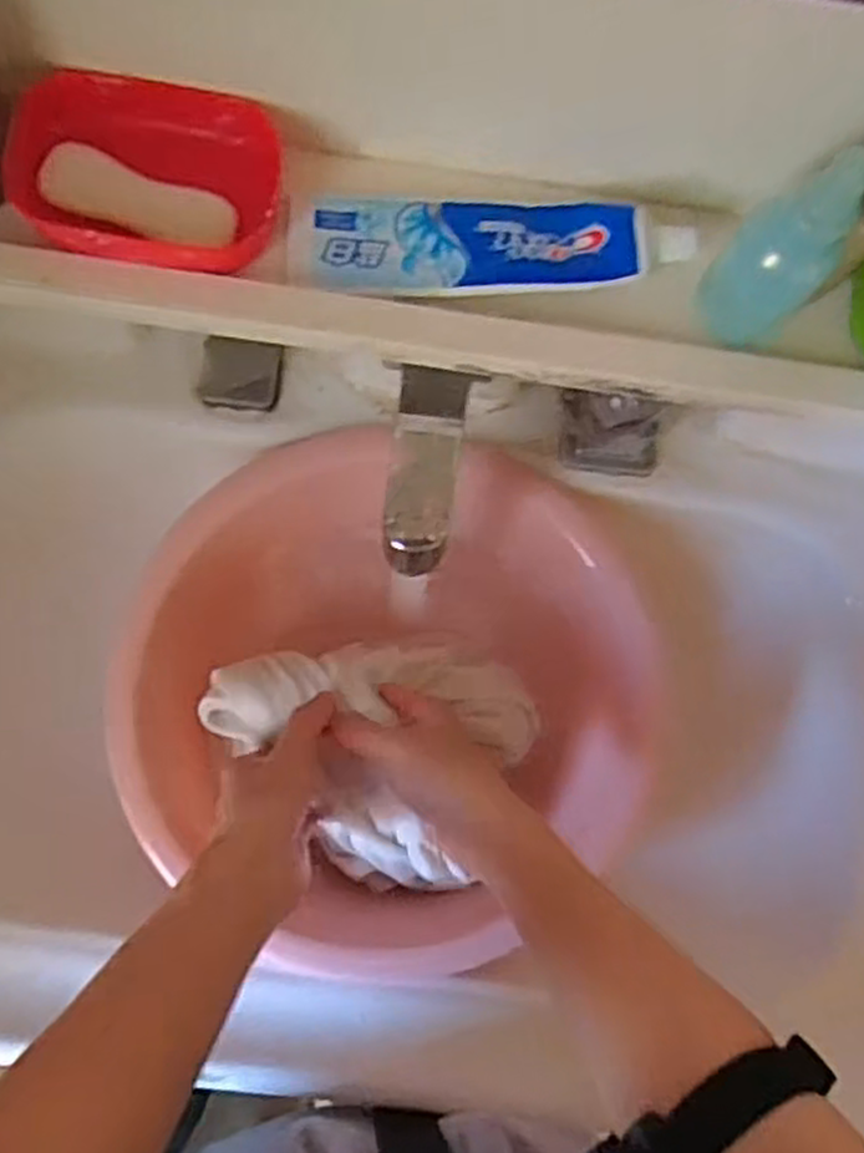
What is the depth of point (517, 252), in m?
0.41
